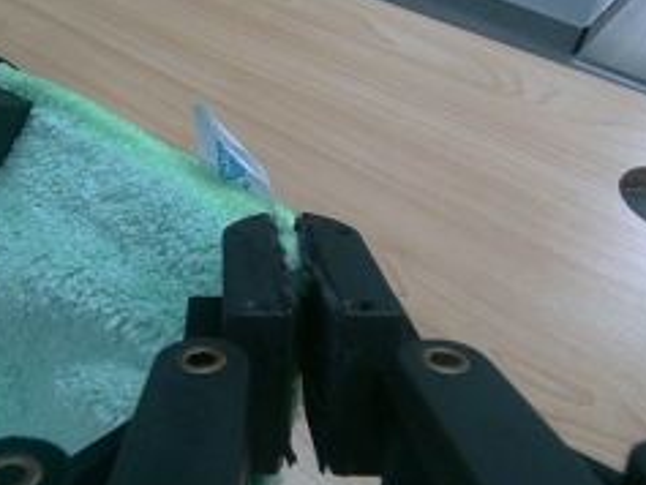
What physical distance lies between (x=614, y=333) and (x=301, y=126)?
0.169 meters

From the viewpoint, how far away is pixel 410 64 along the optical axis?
36.1cm

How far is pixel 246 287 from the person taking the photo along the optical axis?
0.266 ft

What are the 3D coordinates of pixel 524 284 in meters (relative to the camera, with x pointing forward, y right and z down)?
(0.256, 0.081, 0.017)

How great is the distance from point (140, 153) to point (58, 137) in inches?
0.88

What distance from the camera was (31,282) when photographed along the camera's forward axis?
110 mm

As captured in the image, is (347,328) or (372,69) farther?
(372,69)

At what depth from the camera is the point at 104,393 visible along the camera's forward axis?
10.0 centimetres

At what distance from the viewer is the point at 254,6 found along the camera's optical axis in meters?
0.393

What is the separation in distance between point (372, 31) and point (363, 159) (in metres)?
0.127

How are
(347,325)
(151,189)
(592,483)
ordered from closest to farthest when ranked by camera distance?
(592,483), (347,325), (151,189)

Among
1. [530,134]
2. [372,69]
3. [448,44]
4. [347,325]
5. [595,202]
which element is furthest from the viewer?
[448,44]

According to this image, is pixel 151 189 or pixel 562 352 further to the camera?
pixel 562 352

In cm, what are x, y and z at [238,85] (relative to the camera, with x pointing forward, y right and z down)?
(32.9, -4.8, -8.9)

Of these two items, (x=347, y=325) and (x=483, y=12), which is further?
(x=483, y=12)

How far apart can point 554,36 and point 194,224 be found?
5.898 feet

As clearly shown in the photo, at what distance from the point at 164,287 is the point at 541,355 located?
0.571 ft

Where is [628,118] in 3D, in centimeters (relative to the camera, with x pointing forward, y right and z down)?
(34.4, 16.2, -6.7)

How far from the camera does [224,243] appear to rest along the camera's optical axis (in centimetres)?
9.1

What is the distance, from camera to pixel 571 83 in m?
0.363

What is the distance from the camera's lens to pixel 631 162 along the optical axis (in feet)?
1.044

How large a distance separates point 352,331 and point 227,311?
0.016m

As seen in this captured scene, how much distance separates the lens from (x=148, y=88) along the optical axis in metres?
0.320
